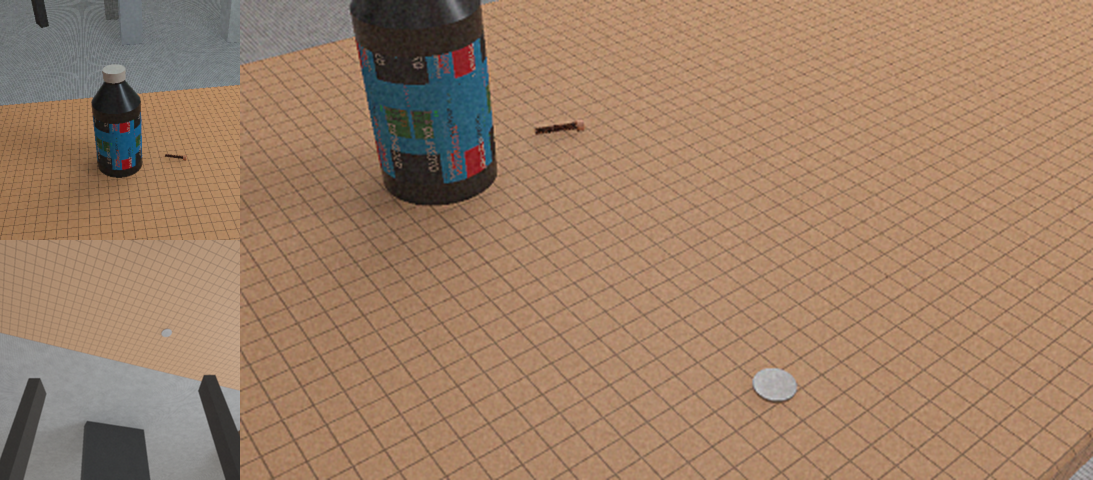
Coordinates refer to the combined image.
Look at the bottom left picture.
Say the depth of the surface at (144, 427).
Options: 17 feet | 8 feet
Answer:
8 feet
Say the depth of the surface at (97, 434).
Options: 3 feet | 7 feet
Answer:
7 feet
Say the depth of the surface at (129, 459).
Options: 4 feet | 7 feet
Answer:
7 feet
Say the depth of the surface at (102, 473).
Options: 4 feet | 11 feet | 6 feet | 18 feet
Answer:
6 feet
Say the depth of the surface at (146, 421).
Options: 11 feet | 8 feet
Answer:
8 feet
